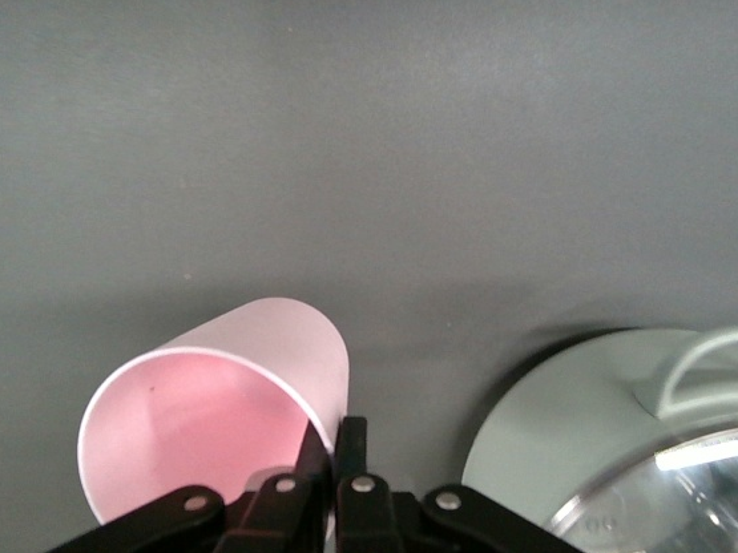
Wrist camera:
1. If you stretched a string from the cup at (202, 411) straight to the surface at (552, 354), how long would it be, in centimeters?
24.8 centimeters
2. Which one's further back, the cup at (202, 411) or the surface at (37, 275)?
the surface at (37, 275)
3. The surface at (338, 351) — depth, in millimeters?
204 millimeters
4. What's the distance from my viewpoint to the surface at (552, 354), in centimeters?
35.9 centimeters
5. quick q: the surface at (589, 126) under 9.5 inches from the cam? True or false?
false
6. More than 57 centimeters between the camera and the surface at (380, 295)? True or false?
false
